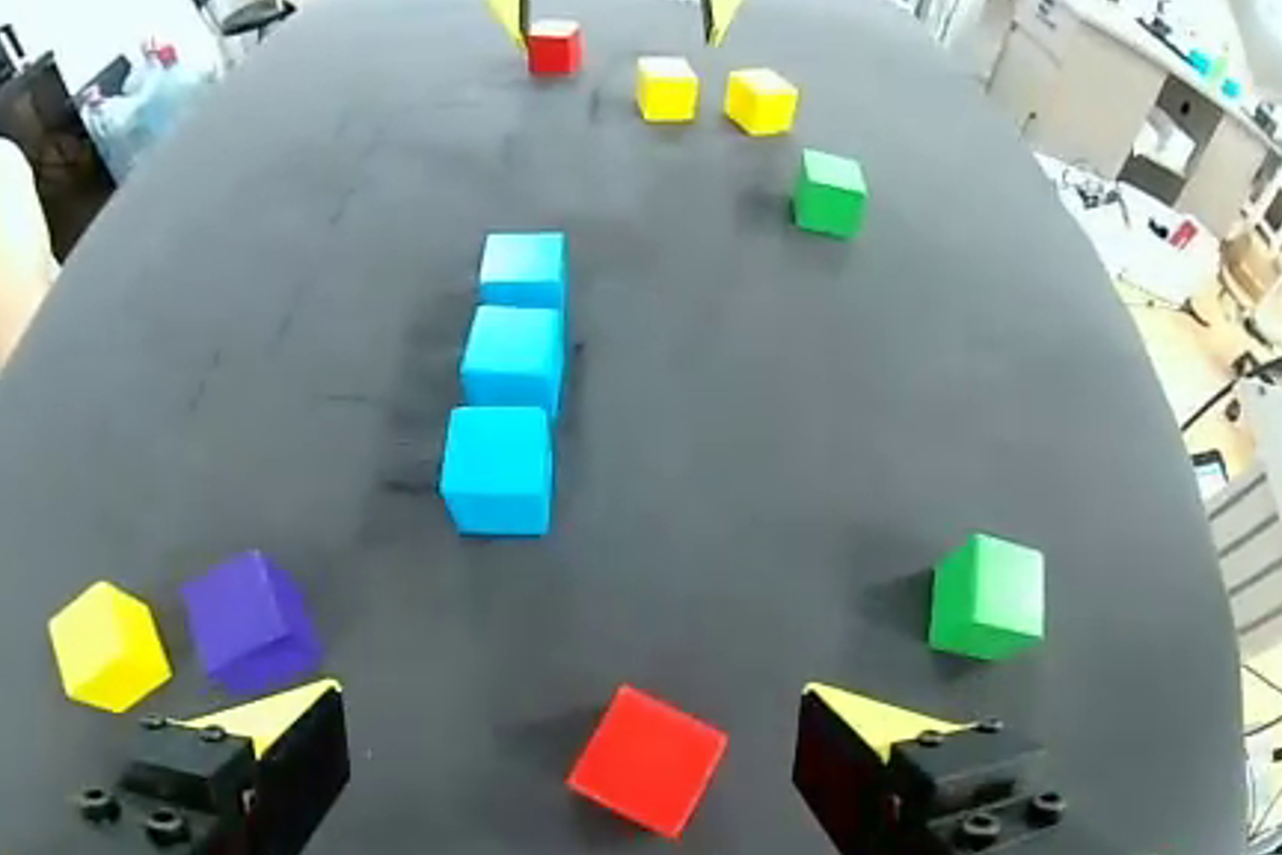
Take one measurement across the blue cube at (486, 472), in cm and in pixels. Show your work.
Physical size ~ 3.2 cm
Endpoints: (443, 472), (550, 472)
Size in pixels = 550 - 443 = 107 px
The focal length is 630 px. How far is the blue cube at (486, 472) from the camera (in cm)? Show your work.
Depth = focal length * physical size / size in pixels = 630 * 3.2 / 107 = 18.8 cm
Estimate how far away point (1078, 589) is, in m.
0.183
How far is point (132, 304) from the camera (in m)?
0.273
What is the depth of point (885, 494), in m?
0.208
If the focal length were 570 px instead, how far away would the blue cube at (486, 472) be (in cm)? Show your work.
Depth = focal length * physical size / size in pixels = 570 * 3.2 / 107 = 17.0 cm
